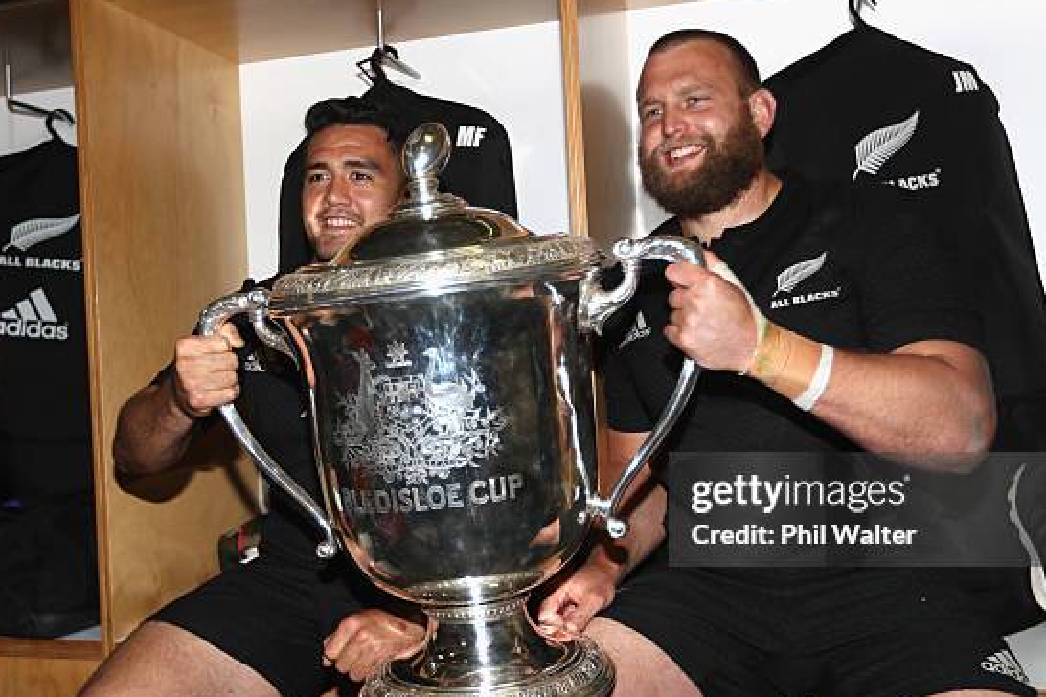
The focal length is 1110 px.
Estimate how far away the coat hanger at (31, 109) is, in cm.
214.8
